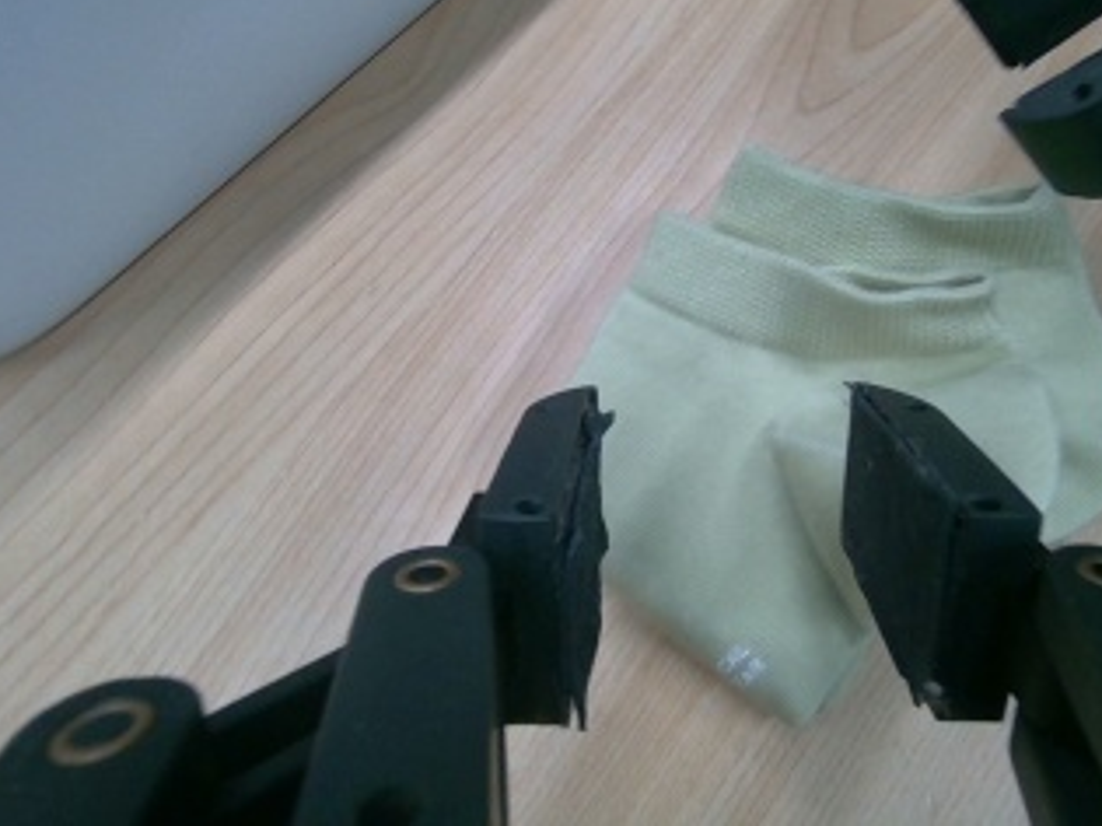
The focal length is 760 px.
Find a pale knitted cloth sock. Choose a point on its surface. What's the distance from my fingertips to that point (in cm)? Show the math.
Where the fingertips would meet: at (712, 456), depth ≈ 11.4 cm
Pale knitted cloth sock: at (736, 337), depth ≈ 16.2 cm
Ahead = object depth − fingertip depth = 16.2 − 11.4 = 4.8 cm
Right of the fingertips ≈ 0.9 cm
Down from the fingertips ≈ -2.2 cm
Total distance = √(ahead² + right² + down²) = √(4.8² + 0.9² + (-2.2)²) = 5.4 cm
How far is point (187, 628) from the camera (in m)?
0.157
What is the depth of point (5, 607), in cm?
15.7
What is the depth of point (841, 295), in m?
0.155
